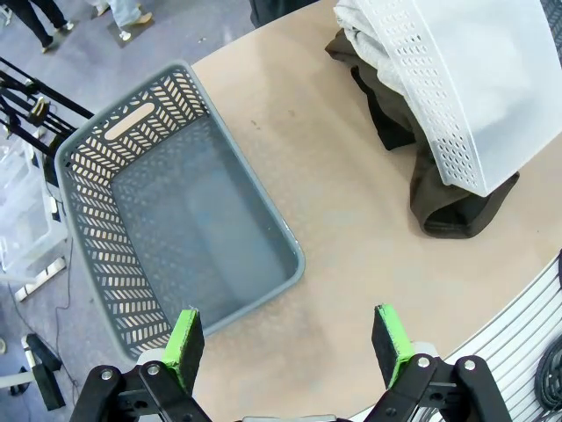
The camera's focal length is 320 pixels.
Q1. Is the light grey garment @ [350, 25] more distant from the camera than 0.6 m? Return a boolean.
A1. false

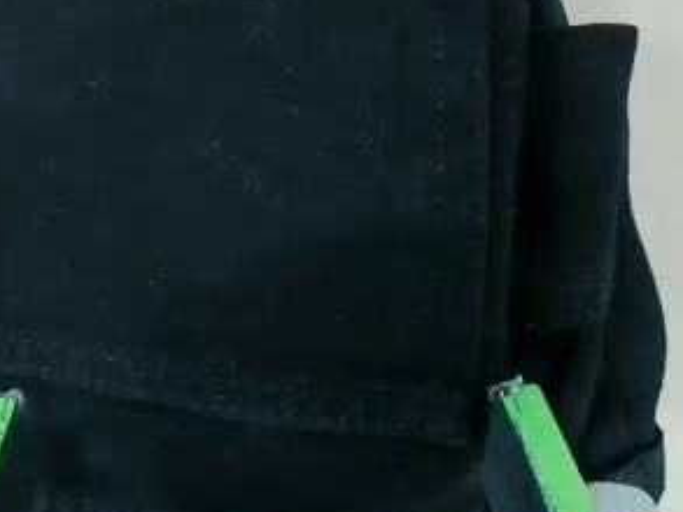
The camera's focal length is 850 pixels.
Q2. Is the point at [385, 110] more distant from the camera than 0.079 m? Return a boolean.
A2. true

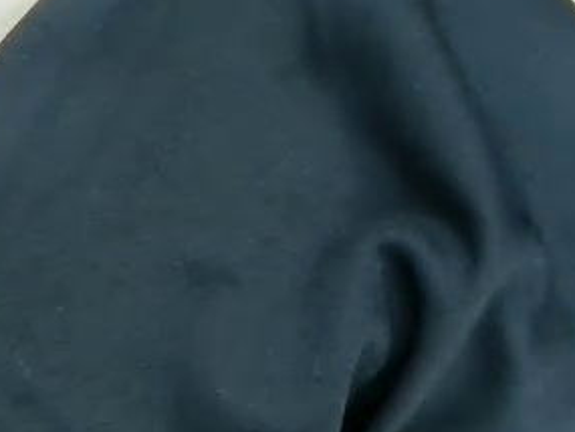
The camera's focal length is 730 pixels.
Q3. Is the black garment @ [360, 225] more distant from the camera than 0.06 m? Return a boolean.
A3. true

